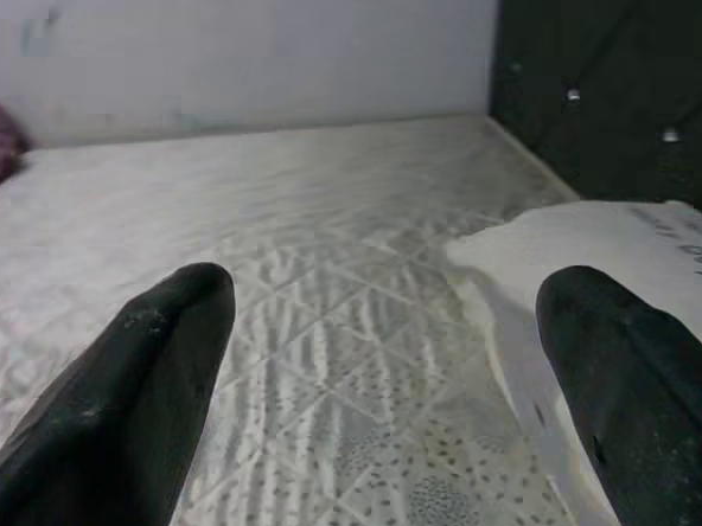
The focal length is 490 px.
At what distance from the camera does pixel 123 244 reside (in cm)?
85.8

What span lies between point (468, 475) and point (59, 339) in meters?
0.56

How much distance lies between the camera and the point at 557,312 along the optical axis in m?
0.10

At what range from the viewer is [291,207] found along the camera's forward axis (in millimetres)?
939

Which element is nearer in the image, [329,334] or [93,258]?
[329,334]

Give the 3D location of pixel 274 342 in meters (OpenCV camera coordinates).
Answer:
(-0.100, 0.104, 0.631)

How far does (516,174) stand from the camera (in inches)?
39.64

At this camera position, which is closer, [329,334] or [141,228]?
[329,334]

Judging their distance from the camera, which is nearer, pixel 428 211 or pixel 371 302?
pixel 371 302

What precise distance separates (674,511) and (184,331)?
0.243ft

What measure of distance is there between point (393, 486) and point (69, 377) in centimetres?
45.0

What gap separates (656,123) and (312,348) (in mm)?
594

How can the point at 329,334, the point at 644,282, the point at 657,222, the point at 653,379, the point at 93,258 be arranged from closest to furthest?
the point at 653,379 < the point at 644,282 < the point at 657,222 < the point at 329,334 < the point at 93,258

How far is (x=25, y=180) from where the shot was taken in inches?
44.06

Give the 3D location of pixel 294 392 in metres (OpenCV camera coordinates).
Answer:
(-0.065, 0.150, 0.561)

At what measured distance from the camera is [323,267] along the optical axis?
2.523 feet

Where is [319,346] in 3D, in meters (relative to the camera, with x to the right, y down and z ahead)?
(-0.041, 0.107, 0.623)

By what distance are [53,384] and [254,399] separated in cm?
51.6

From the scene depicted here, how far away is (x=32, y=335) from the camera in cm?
66.9

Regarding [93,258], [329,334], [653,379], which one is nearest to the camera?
[653,379]

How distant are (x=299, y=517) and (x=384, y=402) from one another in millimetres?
154

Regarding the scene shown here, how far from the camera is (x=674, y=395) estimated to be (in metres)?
0.06

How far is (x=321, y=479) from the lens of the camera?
46.9cm
